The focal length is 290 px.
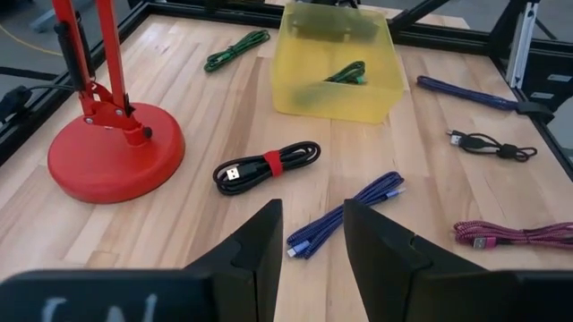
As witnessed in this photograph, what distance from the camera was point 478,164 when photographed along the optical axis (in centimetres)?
40.3

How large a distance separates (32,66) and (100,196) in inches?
92.32

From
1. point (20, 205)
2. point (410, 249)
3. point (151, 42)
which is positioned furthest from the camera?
point (151, 42)

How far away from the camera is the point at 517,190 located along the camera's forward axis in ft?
1.23

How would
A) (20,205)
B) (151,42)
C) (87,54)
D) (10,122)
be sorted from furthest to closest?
1. (151,42)
2. (10,122)
3. (20,205)
4. (87,54)

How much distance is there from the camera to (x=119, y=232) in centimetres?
29.8

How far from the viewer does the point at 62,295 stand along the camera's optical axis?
0.04m

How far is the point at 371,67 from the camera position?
529mm

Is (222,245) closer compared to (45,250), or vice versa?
(222,245)

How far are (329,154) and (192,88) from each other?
24.4 cm

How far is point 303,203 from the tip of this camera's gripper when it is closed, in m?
0.23

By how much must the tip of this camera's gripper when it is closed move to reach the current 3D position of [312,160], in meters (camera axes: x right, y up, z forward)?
(0.020, 0.024, 0.256)

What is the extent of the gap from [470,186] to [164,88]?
0.46 meters

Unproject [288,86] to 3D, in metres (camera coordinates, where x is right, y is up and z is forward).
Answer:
(0.000, 0.107, 0.399)

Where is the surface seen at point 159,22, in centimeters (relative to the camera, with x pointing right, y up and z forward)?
(-26.6, 29.2, 59.3)

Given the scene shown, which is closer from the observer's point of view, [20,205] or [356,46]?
[20,205]

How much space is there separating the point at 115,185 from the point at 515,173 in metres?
0.51

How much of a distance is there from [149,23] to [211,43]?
0.15 m

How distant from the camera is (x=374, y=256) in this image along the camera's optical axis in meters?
0.08

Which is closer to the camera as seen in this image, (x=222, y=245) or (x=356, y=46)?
(x=222, y=245)

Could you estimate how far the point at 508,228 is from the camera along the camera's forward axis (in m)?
0.32

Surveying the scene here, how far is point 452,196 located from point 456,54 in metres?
0.40

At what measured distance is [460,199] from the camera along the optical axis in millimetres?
361

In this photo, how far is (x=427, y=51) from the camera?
1.989ft

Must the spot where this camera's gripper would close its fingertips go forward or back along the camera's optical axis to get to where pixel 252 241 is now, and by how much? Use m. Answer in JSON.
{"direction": "back", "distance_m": 0.039}

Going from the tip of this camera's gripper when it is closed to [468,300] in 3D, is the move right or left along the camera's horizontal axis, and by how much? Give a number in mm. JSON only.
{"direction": "right", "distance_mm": 17}

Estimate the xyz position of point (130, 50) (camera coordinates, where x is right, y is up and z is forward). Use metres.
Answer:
(-0.286, 0.205, 0.517)
